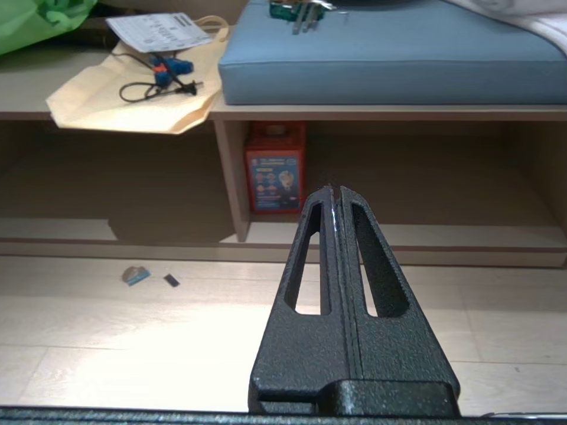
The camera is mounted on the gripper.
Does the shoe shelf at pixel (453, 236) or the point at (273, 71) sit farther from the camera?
The shoe shelf at pixel (453, 236)
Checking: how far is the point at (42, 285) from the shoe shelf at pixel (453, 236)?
101.7 centimeters
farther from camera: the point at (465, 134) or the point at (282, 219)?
The point at (465, 134)
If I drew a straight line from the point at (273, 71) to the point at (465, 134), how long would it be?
81.3 centimeters
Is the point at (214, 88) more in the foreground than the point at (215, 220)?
Yes
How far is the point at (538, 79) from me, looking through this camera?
64.1 centimeters
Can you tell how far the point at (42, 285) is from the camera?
96.9 centimeters
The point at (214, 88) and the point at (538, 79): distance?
58.3 centimeters
